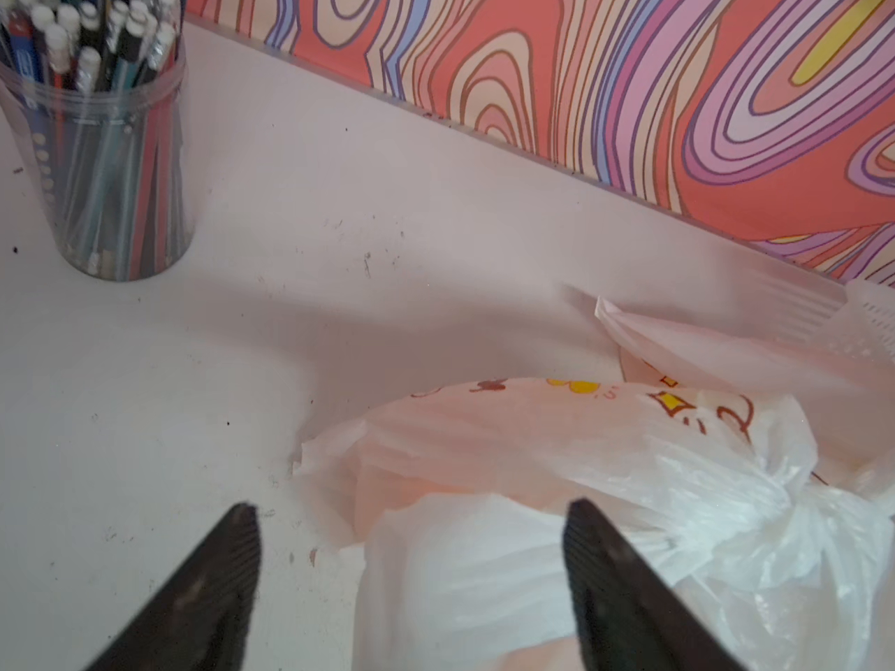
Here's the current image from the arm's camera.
### Work out how far the pen cup near (97, 143) is from the camera's viewpoint.
A. 21.9 cm B. 11.8 cm
A. 21.9 cm

### In the wrist cam view, is the pen cup near (97, 143) up or down from where the gripper points, and by how much?
A. down: 3.7 cm B. up: 3.7 cm
B. up: 3.7 cm

### gripper has to go right for the pen cup near (97, 143)?
A. Yes B. No
B. No

